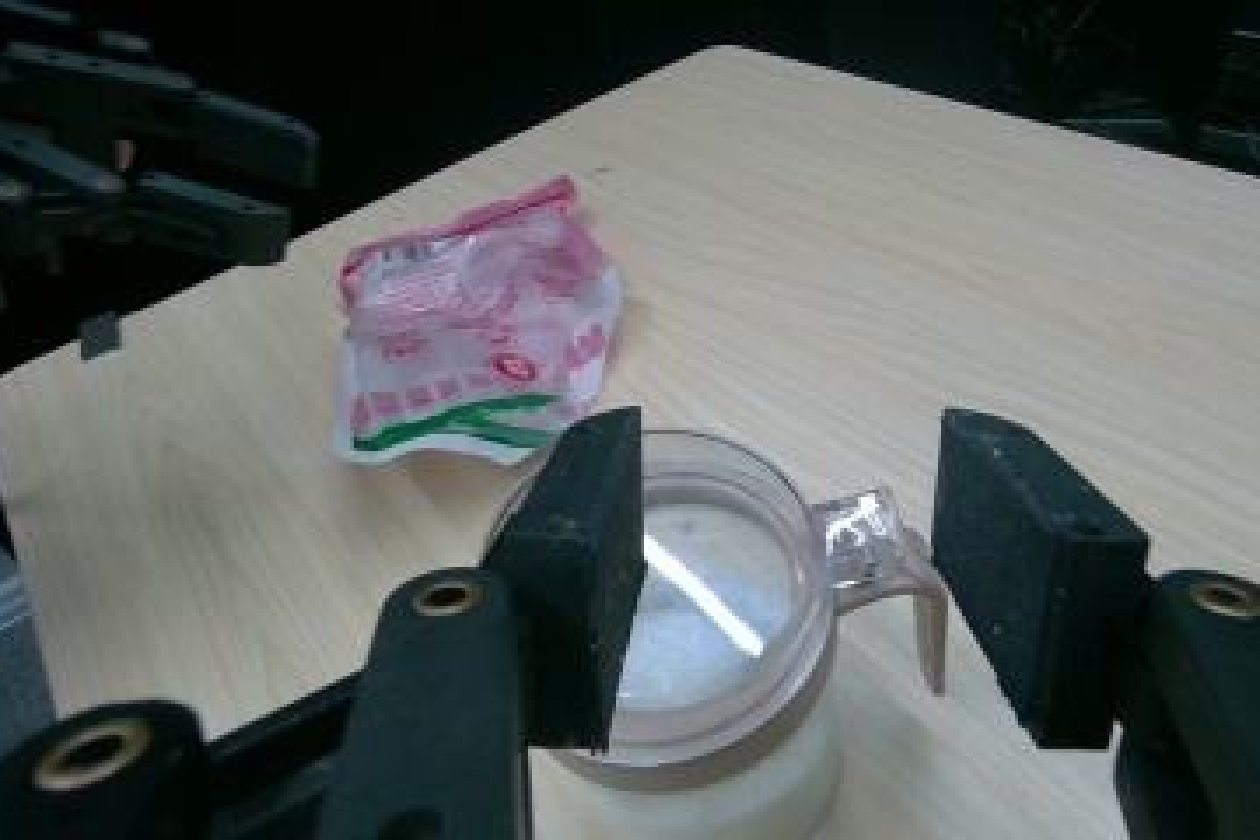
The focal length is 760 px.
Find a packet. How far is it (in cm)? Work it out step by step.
Pixel: (484, 295)
Edges: (350, 317), (613, 323)
Span in the image = sqrt((613 - 350)^2 + (323 - 317)^2) = 263 px
Physical span ≈ 13.3 cm
Distance from the camera = focal length * physical span / span in the image = 760 * 13.3 / 263 = 38.4 cm
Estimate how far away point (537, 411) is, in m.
0.329
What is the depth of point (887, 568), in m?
0.172
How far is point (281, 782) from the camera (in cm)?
6.3
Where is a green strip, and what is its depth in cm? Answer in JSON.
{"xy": [467, 421], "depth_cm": 30.7}
